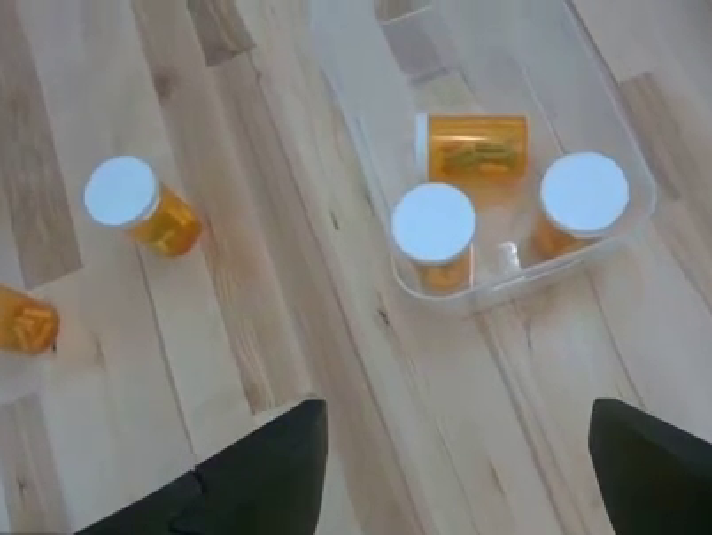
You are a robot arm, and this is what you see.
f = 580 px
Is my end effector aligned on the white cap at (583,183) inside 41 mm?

no

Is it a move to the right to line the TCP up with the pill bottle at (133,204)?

no

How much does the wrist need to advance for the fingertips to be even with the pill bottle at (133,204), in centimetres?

about 24.5 cm

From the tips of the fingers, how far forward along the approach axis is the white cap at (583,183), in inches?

about 8.4 in

